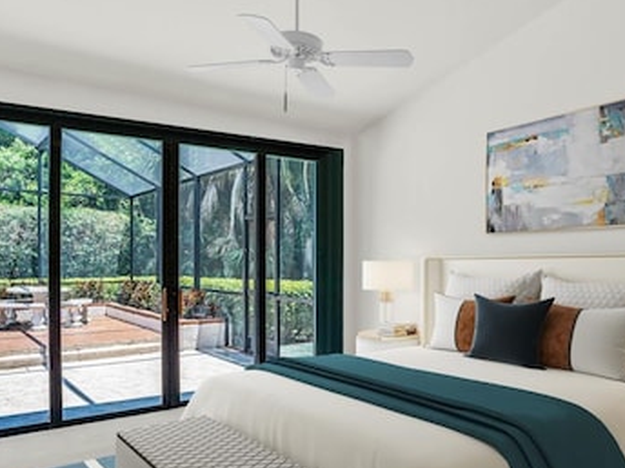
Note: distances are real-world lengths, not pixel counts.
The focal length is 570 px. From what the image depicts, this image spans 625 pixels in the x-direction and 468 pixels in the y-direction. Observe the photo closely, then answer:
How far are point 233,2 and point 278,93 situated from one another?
128 cm

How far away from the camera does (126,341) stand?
15.2 feet

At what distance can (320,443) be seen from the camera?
6.83 feet

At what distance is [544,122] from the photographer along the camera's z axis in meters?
3.78

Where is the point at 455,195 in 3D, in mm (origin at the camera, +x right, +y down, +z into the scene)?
(1169, -316, 4522)

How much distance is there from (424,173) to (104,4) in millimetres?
2639

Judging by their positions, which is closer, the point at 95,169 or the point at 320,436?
the point at 320,436

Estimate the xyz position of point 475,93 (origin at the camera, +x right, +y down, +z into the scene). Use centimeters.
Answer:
(128, -109, 435)

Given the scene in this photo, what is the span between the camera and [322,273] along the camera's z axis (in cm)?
551

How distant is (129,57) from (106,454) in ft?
8.41

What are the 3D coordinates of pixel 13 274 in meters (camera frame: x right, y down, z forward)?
(-2.02, 0.29, 4.22)

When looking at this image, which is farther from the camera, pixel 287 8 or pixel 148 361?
pixel 148 361

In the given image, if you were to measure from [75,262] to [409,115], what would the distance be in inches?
115

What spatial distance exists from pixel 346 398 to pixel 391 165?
312 centimetres

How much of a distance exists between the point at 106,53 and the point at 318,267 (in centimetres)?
256

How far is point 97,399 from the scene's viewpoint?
14.9ft

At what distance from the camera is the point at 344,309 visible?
18.1 ft

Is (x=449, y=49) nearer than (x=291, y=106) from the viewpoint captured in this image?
Yes

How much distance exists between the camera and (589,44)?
3.54m

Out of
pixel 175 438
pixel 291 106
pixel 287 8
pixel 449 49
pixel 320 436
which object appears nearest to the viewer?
pixel 320 436

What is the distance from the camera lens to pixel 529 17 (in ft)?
12.7

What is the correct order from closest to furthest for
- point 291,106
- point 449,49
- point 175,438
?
point 175,438
point 449,49
point 291,106

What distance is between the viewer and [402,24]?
12.6 ft
